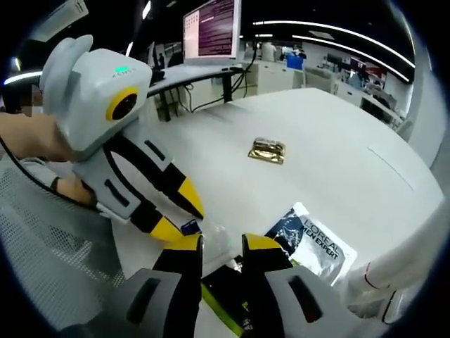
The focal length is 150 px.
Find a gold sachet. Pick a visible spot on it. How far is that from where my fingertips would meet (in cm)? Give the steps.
Where the fingertips would meet: pixel (234, 230), depth ≈ 12.8 cm
Gold sachet: pixel (267, 150), depth ≈ 26.6 cm
Ahead = object depth - fingertip depth = 26.6 - 12.8 = 13.8 cm
Right of the fingertips ≈ 7.2 cm
Down from the fingertips ≈ -9.2 cm
Distance = √(ahead² + right² + down²) = √(13.8² + 7.2² + (-9.2)²) = 18.1 cm
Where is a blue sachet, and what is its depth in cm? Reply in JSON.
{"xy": [190, 227], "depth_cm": 16.8}
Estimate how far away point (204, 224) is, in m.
0.171
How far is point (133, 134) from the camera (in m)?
0.120
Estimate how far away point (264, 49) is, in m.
3.075
